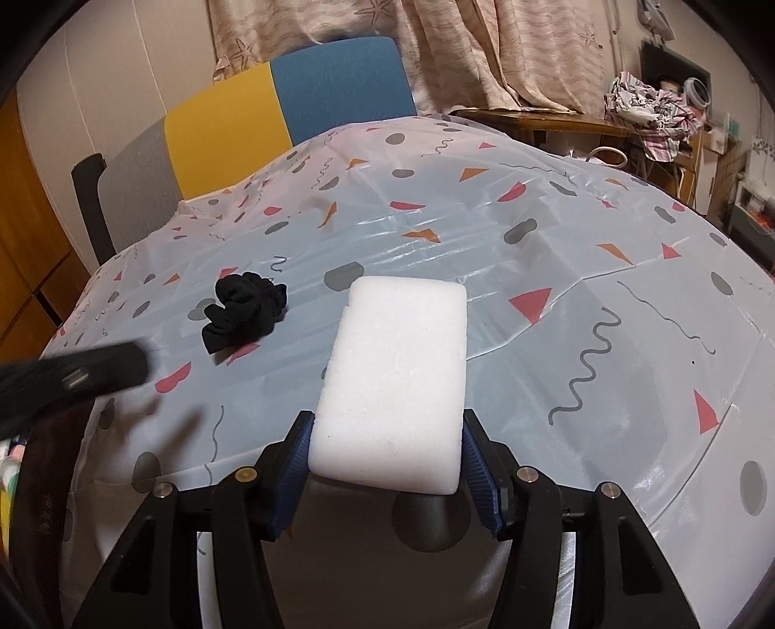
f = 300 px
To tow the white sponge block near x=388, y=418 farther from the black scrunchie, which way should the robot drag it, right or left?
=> right
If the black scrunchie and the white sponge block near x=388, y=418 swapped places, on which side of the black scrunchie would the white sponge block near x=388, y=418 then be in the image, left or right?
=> left
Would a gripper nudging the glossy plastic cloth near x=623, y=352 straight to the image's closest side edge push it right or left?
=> right
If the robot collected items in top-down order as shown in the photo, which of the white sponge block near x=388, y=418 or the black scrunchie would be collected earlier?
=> the black scrunchie
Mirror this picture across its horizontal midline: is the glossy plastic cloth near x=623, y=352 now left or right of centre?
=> right
